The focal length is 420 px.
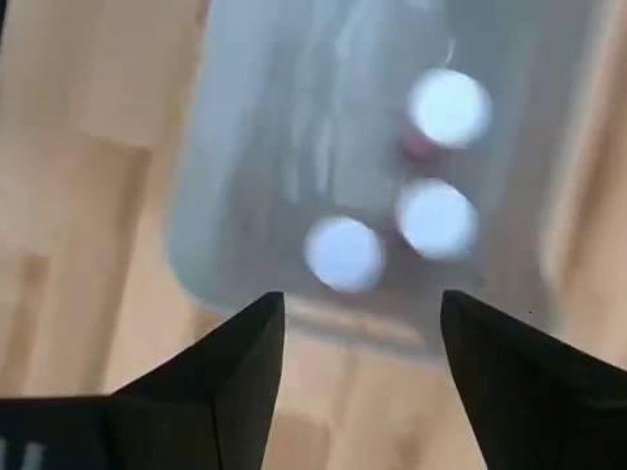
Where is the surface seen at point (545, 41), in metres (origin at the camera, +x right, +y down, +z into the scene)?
(0.115, -0.097, 0.204)

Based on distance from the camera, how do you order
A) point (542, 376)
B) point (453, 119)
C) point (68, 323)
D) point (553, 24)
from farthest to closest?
point (68, 323) > point (553, 24) > point (453, 119) > point (542, 376)

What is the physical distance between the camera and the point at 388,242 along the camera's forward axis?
216 mm

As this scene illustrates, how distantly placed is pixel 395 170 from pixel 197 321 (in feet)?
0.43

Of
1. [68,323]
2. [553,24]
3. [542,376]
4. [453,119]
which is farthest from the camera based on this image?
[68,323]

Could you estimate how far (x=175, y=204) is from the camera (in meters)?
0.23

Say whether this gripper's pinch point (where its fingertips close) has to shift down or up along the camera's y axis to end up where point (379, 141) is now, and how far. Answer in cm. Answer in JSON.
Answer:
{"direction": "up", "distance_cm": 6.5}

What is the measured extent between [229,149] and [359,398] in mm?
147

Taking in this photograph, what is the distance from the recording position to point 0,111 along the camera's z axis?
0.760ft

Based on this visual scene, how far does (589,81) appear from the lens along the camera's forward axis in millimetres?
203

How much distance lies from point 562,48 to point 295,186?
0.490 feet

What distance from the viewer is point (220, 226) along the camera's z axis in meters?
0.22

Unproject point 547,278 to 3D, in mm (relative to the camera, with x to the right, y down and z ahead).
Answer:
(119, 22, 209)

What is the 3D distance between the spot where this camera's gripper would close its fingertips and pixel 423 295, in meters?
0.12

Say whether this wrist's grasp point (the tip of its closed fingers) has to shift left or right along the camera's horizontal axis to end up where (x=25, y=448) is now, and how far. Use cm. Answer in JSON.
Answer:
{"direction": "left", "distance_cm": 3.9}

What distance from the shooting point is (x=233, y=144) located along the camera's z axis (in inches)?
8.66

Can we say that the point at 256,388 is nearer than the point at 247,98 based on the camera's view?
Yes

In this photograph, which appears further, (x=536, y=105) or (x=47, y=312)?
(x=47, y=312)

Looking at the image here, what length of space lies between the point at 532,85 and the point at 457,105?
8.6 cm

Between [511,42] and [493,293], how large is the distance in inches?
4.96

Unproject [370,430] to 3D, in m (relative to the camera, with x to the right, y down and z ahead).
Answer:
(0.030, 0.103, 0.221)

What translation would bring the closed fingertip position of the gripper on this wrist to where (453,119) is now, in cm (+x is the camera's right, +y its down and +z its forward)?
(3.5, -6.0, 4.1)

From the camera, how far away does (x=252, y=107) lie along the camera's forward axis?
217 millimetres

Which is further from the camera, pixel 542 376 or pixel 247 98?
pixel 247 98

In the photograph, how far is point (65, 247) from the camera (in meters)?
0.23

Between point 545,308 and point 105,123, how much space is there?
248 mm

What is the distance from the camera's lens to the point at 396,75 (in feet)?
0.69
